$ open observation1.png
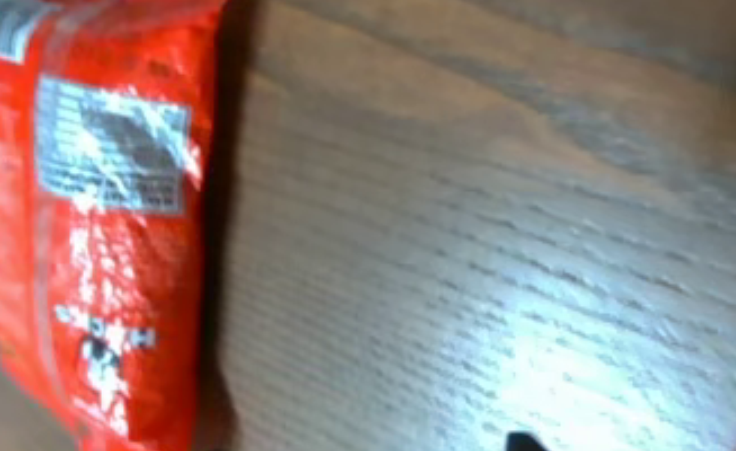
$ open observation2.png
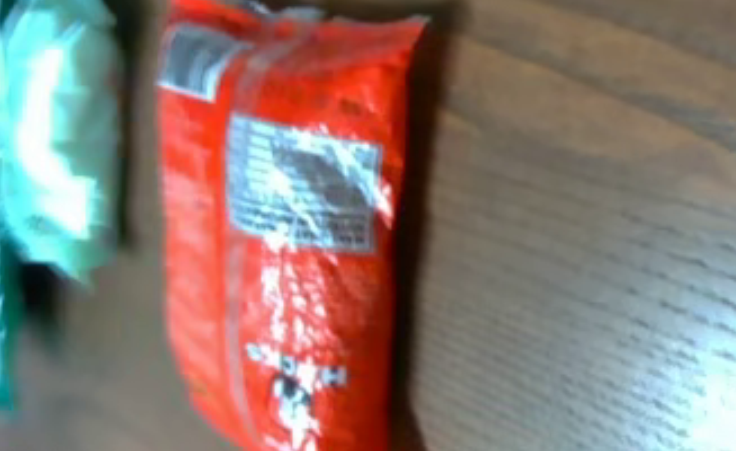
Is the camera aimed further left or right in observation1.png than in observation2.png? right
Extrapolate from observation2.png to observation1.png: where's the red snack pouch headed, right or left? left
